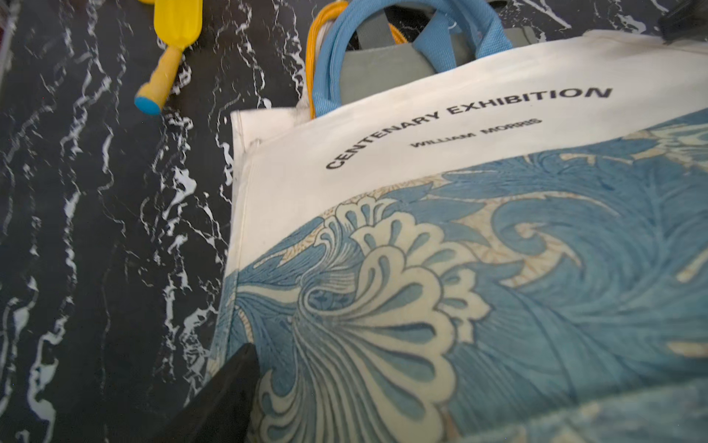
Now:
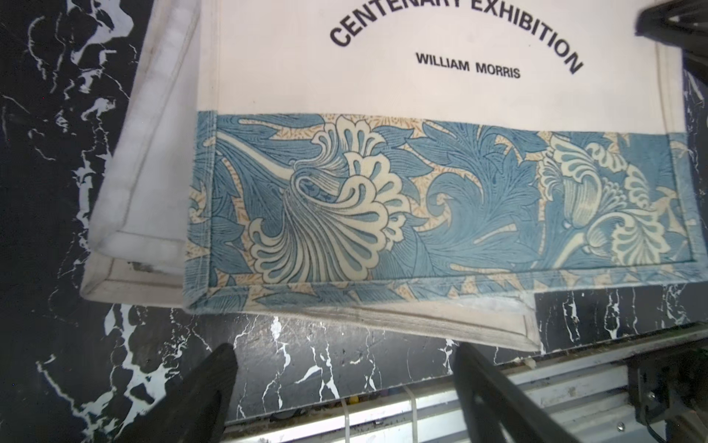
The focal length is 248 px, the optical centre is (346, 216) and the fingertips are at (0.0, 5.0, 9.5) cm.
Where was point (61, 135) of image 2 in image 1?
[157, 267]
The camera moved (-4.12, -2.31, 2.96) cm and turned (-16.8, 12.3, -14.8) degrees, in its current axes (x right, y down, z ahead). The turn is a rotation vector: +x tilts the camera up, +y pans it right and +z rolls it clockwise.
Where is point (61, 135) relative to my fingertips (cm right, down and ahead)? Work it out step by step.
Same point in image 1: (157, 267)
Lens distortion: small, but non-square pixels can throw off triangulation
Estimated depth ~ 17.4 cm
Right of the camera ~ -20.1 cm
Down from the camera ~ -5.3 cm
Offset = (right, down, depth) - fingertips = (-20.1, -5.3, 17.4) - (0.0, 5.0, 9.5) = (-20.1, -10.3, 7.9) cm
Between the fingers? no
